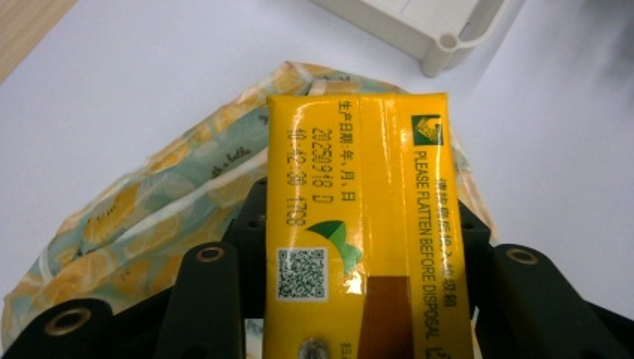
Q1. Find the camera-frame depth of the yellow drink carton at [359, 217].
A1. approximately 7.2 cm

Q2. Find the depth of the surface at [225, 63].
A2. approximately 26.5 cm

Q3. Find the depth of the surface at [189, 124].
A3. approximately 25.3 cm

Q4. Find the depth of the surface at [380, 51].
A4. approximately 27.0 cm

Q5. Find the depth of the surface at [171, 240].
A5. approximately 17.2 cm

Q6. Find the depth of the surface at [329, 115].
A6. approximately 7.7 cm

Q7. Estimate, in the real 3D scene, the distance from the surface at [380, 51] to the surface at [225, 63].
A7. approximately 12.9 cm

